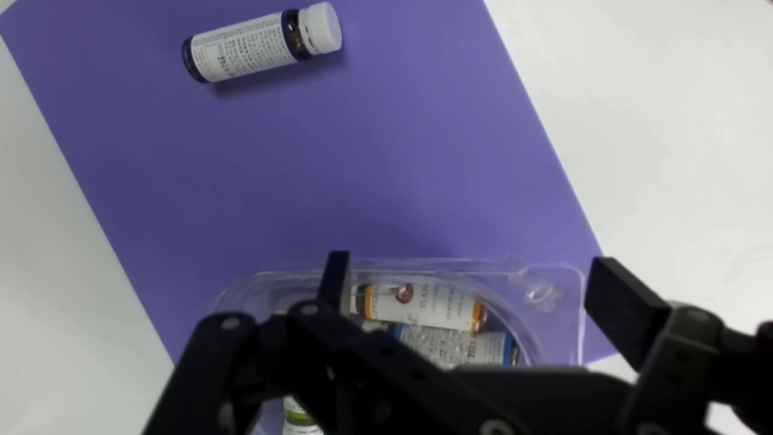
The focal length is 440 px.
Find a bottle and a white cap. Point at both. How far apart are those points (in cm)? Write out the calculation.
Bottle: pixel (278, 40), depth ≈ 21.1 cm
White cap: pixel (320, 28), depth ≈ 20.8 cm
Gap in the image plane ≈ 2.1 cm
Depth gap = 21.1 − 20.8 = 0.3 cm
Distance = √(gap in the image plane² + depth gap²) = √(2.1² + 0.3²) = 2.1 cm
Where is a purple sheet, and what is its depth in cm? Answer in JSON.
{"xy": [369, 151], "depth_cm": 23.6}
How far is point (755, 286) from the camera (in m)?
0.204
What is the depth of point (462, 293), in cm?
21.1
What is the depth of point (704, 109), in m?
0.198
